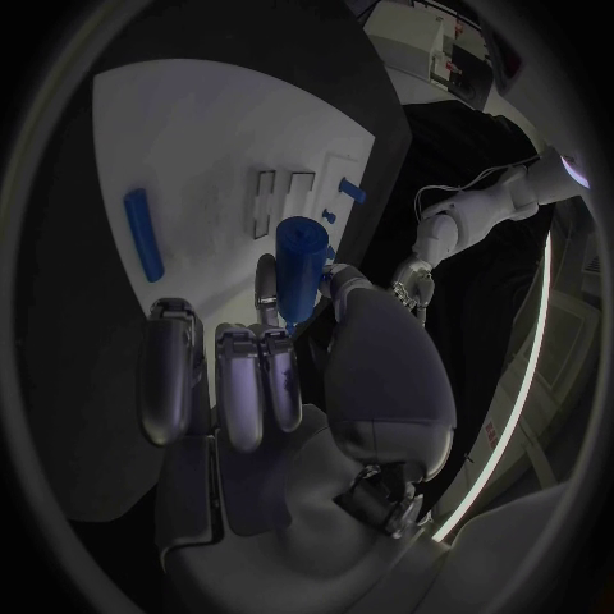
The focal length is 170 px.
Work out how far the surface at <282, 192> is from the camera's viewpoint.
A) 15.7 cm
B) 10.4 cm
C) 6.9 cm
A)

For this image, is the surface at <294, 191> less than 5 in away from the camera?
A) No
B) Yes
A)

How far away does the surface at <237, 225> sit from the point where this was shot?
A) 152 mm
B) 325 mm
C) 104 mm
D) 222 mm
A)

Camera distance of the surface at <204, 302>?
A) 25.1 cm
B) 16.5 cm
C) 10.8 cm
B)

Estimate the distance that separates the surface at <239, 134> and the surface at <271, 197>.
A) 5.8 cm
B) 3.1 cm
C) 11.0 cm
A)

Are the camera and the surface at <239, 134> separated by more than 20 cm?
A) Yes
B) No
B)

